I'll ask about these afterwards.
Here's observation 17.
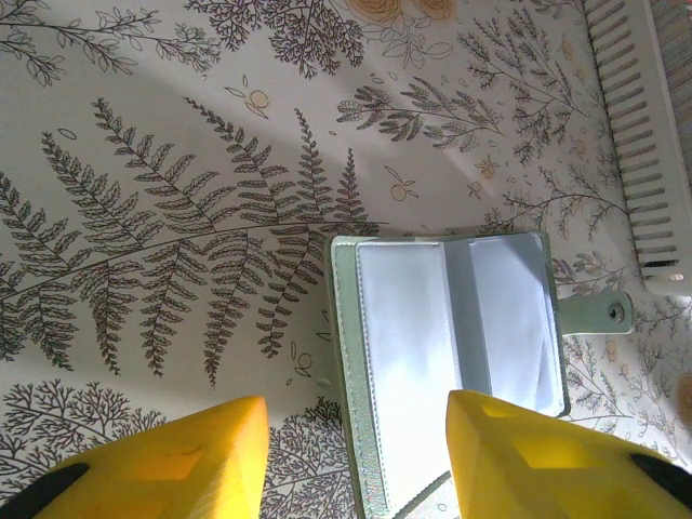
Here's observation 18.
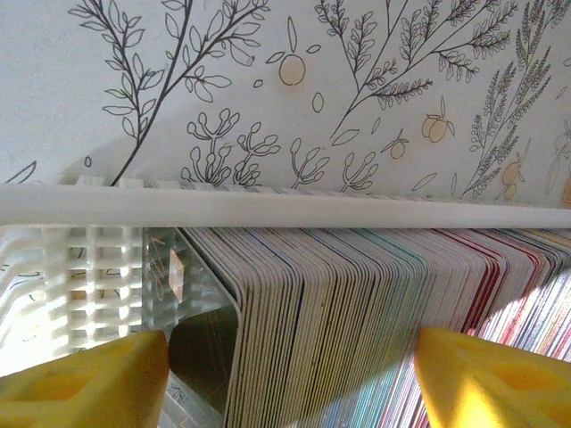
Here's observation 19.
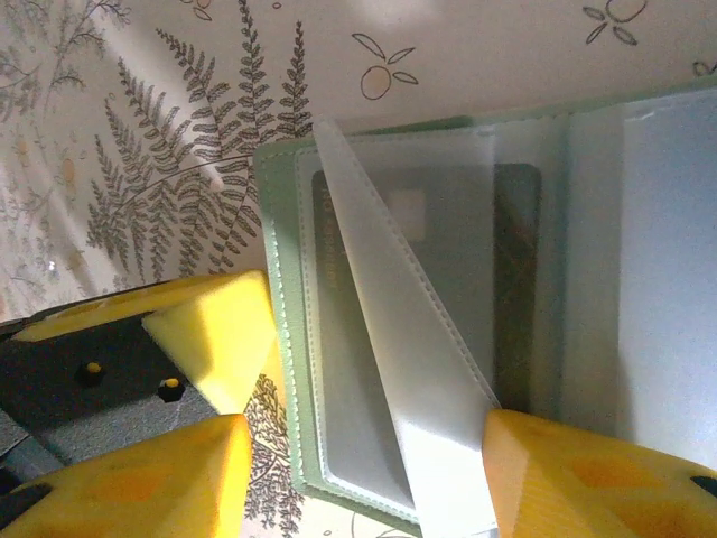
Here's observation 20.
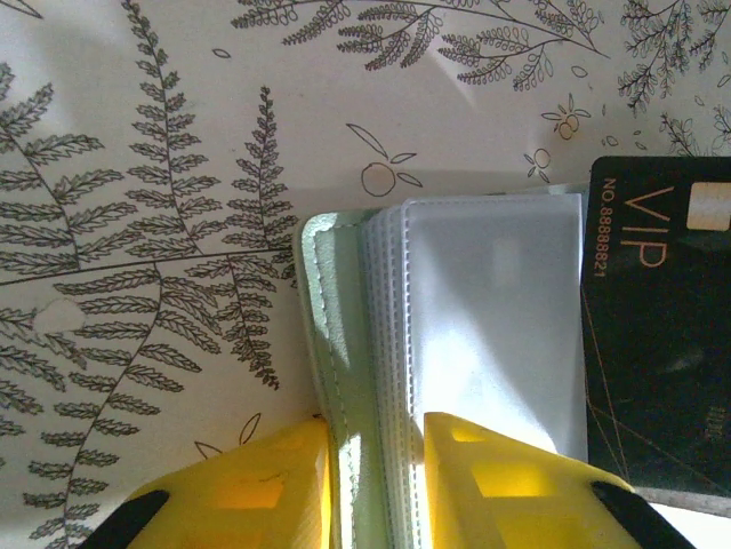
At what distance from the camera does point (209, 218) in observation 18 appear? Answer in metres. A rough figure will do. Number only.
0.07
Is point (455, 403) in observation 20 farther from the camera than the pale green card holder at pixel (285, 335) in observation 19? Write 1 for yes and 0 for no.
0
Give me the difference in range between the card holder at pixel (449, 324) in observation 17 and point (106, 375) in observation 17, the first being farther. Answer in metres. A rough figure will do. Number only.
0.05
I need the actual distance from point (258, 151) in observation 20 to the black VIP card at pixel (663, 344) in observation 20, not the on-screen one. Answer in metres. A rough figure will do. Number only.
0.10
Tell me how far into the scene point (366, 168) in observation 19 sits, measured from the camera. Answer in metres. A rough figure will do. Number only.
0.10
